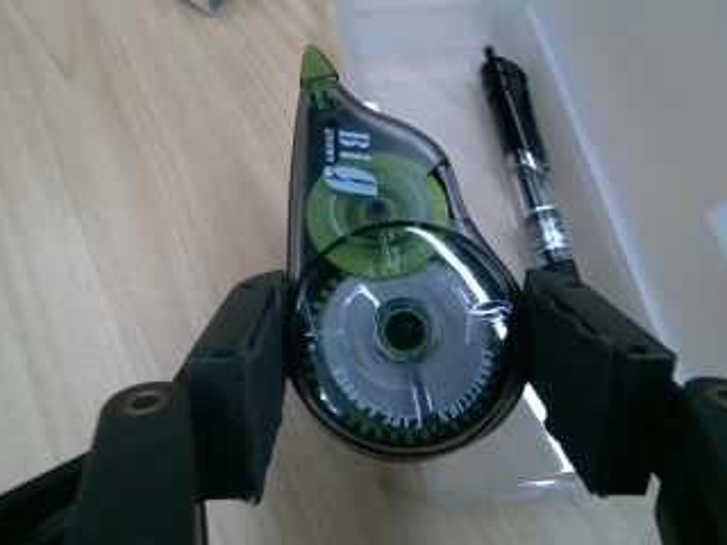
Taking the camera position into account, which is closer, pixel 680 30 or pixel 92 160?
pixel 92 160

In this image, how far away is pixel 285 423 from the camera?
0.142 m

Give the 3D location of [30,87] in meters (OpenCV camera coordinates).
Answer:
(-0.122, -0.068, 0.180)

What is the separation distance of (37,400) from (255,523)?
0.233 feet

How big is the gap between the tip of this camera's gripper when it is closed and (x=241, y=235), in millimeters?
73

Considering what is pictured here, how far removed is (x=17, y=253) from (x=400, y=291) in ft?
0.446

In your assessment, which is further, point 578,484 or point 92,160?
point 92,160

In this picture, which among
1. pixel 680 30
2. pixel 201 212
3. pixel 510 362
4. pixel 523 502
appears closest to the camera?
pixel 510 362

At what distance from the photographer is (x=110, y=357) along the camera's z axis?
145 mm

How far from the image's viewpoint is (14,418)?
0.448ft

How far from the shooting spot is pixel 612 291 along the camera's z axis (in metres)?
0.166

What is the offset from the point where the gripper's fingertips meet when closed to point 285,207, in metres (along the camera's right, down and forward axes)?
(-0.035, -0.029, 0.056)

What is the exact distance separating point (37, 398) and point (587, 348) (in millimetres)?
144

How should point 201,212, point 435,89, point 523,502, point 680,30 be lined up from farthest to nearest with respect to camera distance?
1. point 680,30
2. point 435,89
3. point 201,212
4. point 523,502

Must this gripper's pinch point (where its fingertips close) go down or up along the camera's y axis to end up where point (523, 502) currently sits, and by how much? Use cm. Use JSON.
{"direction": "down", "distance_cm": 5.8}

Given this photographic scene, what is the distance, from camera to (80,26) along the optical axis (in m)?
0.193

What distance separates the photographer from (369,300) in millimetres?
85

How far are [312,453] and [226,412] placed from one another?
80 mm

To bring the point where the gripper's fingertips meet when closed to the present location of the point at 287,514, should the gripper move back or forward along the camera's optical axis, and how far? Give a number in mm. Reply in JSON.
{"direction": "forward", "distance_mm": 20}

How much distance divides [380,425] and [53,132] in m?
0.163

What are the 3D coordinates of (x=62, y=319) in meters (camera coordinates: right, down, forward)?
(-0.091, 0.014, 0.148)

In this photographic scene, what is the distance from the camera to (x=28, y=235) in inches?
6.20

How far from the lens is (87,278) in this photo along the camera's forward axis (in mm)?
154

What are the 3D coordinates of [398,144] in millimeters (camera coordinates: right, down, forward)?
(7, -25, 96)

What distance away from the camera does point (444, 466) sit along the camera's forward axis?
14.1 cm

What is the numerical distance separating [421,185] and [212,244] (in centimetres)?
9.2

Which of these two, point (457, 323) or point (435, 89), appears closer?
point (457, 323)
